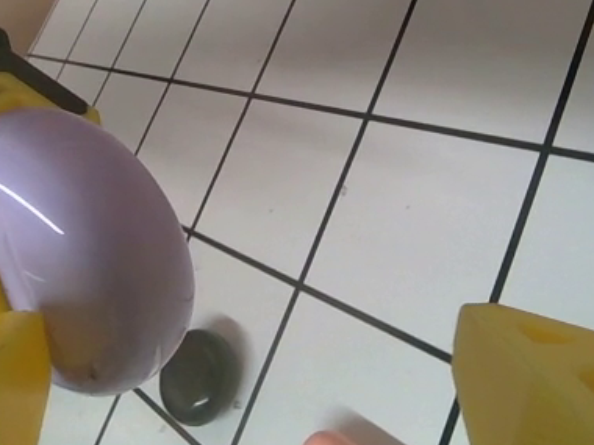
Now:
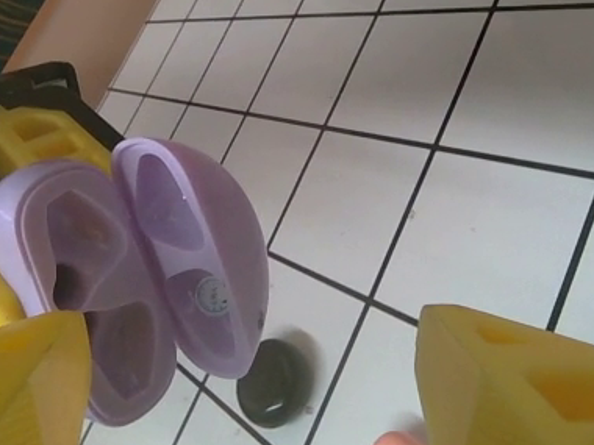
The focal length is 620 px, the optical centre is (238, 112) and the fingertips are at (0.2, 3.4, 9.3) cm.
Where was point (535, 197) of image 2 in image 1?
[473, 171]
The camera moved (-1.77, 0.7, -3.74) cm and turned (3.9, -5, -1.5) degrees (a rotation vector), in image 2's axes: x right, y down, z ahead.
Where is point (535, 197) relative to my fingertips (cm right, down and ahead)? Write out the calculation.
Match in image 1: (473, 171)
Lens distortion: small
Without the rotation = (473, 171) rotated by (-3.9, 5, 1.5) degrees = (537, 224)
Disparity in y = 224 - 197 = 27 px
Pixels from centre = 224 - 112 = 112 px
Depth = (focal length * move down - pixels from centre * move ahead) / disparity = (620 * 0.7 - 112 * (-3.74)) / 27 = (434 - (-418.88)) / 27 = 852.88 / 27 = 31.6 cm
Right of the camera: about 15.3 cm
Down from the camera: about 4.4 cm
Offset = (right, down, depth) - fingertips = (15.3, 4.4, 31.6) - (0.2, 3.4, 9.3) = (15.1, 1.0, 22.3) cm
Between the fingers? no
